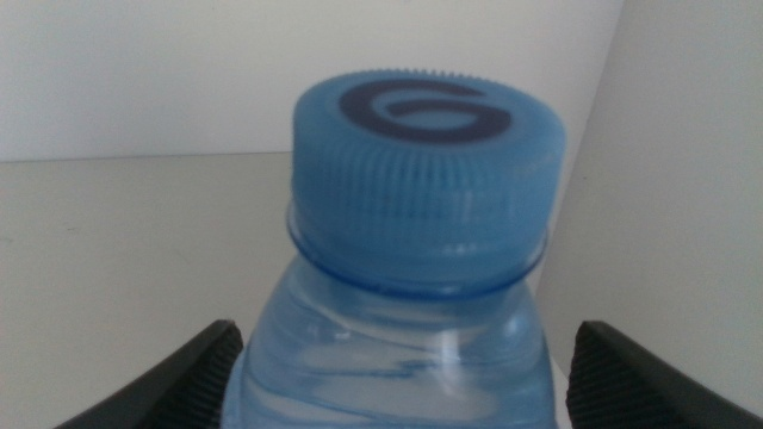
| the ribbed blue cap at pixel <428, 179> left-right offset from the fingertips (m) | right by 0.03 |
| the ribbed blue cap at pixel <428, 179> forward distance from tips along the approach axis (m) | 0.28 |
